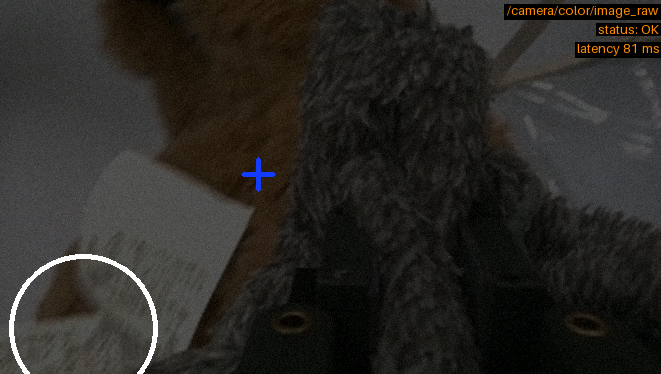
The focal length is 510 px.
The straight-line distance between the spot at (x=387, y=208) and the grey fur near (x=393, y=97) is 0.024 metres.
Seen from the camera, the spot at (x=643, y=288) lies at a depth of 0.090 metres.
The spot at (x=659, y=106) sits 0.303 metres from the camera.
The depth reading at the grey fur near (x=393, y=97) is 0.100 metres.
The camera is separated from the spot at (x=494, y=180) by 0.106 metres.
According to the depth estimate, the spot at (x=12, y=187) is 0.305 metres from the camera.
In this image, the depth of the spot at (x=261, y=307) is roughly 0.095 metres.
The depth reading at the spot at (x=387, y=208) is 0.088 metres.
